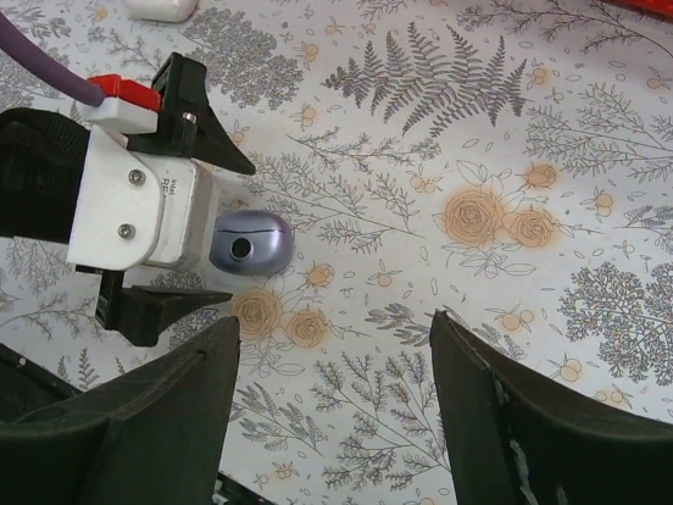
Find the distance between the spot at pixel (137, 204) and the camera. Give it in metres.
approx. 0.205 metres
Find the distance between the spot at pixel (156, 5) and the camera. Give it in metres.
approx. 0.424 metres
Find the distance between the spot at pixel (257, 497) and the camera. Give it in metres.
approx. 0.318 metres
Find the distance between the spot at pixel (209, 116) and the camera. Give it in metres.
approx. 0.285 metres
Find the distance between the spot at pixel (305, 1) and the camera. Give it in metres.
approx. 0.418 metres
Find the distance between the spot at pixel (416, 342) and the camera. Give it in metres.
approx. 0.324 metres
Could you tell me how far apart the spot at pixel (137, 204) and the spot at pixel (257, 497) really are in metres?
approx. 0.219 metres
